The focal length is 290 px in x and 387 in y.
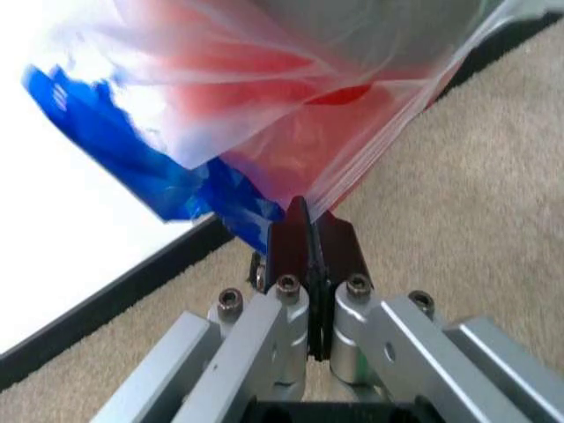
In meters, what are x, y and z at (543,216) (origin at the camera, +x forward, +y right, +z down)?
(0.351, 0.324, 0.002)

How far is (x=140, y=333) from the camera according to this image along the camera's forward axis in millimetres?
448

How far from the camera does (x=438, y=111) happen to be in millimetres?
523

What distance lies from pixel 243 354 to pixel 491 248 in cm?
38.8

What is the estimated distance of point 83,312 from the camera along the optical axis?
458 mm

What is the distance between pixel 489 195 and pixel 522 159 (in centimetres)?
7.2

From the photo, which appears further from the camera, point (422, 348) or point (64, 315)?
point (64, 315)

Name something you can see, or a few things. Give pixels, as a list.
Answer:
- thin clear plastic garbage bag (291, 115)

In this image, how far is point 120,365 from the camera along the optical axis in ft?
1.40

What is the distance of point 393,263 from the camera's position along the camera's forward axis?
0.38 meters

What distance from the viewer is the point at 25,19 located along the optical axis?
30.1 cm

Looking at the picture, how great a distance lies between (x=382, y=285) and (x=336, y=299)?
30.3 cm

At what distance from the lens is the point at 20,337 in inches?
17.52

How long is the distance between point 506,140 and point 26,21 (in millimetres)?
638

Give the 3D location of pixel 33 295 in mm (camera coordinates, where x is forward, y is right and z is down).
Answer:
(424, -371, 92)

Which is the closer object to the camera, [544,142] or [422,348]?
[422,348]

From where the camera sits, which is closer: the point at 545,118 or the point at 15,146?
the point at 15,146

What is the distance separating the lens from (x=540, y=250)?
0.33 metres
